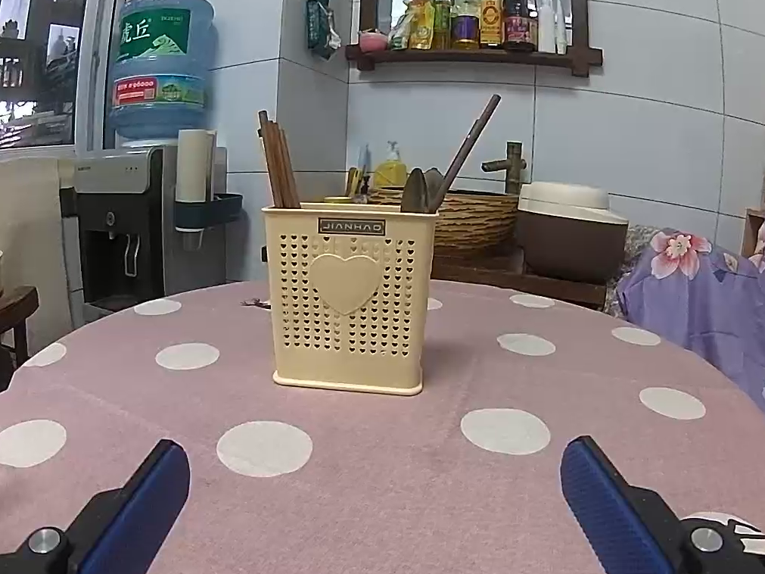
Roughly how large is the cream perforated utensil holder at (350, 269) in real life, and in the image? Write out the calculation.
Real size ≈ 13.0 cm
Edges: (270, 290), (426, 303)
Apparent size = √((426 - 270)² + (303 - 290)²) = 157 px
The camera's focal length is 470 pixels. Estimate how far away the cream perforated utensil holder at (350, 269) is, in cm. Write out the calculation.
Distance = focal length · real size / apparent size = 470 · 13.0 / 157 = 38.9 cm
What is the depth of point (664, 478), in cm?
26.9
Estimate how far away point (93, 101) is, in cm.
106.4
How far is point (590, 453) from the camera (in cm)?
9.9
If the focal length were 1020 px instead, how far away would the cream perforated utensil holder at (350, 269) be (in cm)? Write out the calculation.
Distance = focal length · real size / apparent size = 1020 · 13.0 / 157 = 84.5 cm
